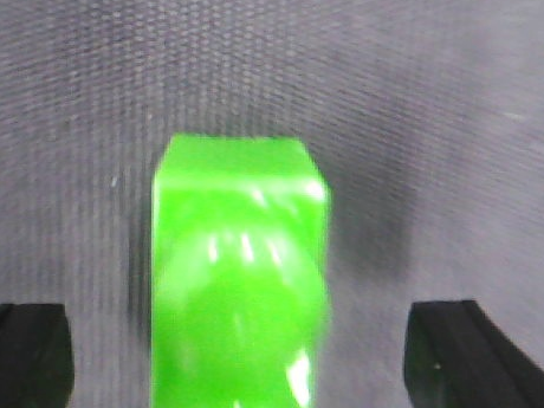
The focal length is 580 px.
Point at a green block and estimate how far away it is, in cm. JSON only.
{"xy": [240, 205], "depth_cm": 10.3}
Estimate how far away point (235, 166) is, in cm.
11.0
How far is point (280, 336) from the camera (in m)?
0.103
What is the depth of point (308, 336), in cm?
10.2
